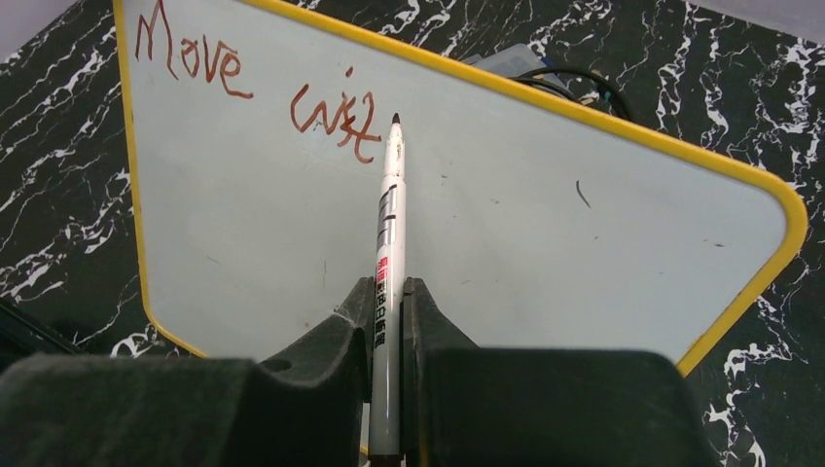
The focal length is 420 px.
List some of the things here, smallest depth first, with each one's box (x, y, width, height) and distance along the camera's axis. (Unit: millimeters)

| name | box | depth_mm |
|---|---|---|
| whiteboard with yellow border | [115, 0, 692, 373] | 231 |
| black cable | [518, 66, 115, 56] | 423 |

